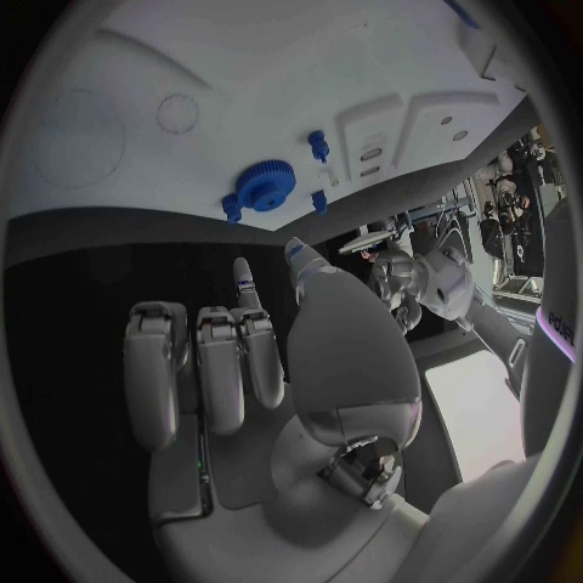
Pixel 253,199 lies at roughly 0.144 m from the camera.
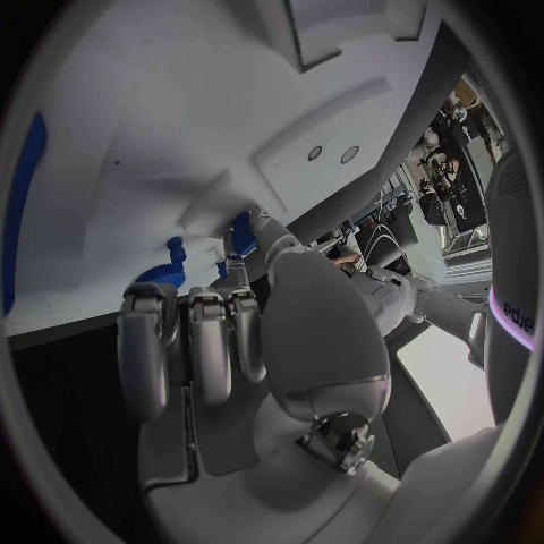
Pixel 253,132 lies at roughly 0.070 m from the camera.
